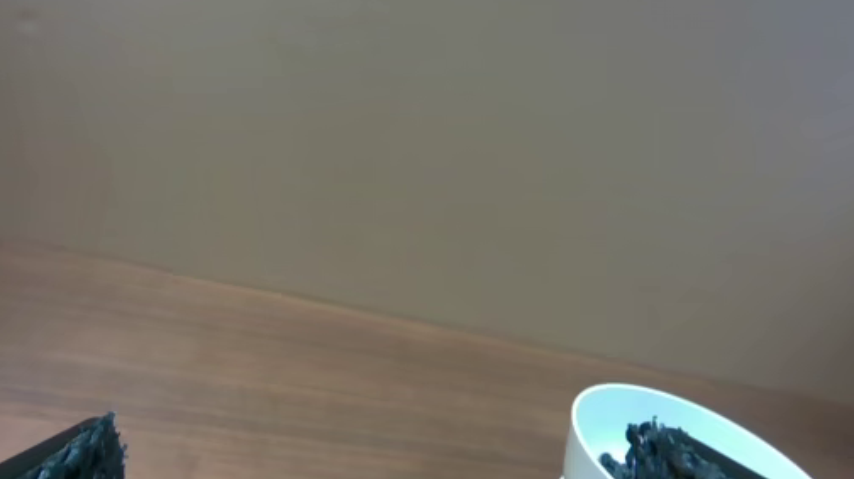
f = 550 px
Question: Suppose you drive the end effector forward by 400 millimeters. Would you still come up short of the white bowl seen at (610, 405)? Format: JSON
Answer: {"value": false}

Question: how much to nudge the hand left or right for the white bowl seen at (610, 405)
I need it in mm. Format: JSON Use signs: + is left.
Answer: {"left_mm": -164}

